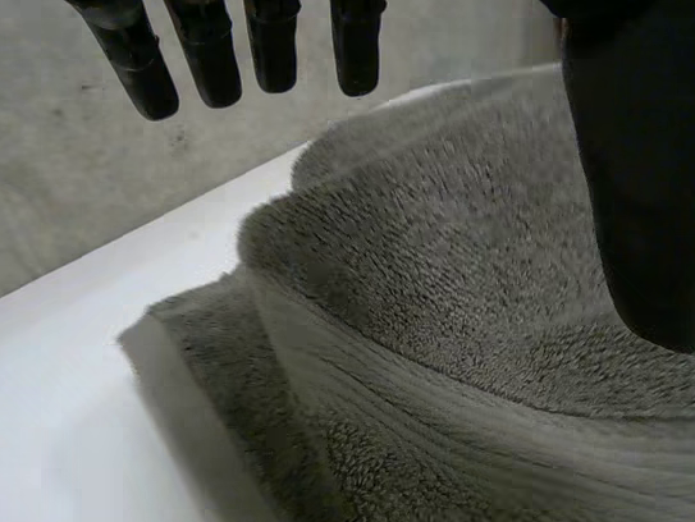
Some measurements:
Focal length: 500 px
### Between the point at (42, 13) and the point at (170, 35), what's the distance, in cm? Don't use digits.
fourteen centimetres

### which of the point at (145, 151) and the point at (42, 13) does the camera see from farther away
the point at (145, 151)

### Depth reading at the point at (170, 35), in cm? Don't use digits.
sixty-two centimetres

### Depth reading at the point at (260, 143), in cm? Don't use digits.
seventy-two centimetres

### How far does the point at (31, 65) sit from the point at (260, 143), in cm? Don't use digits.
twenty-eight centimetres

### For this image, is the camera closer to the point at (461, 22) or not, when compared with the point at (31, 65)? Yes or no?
no

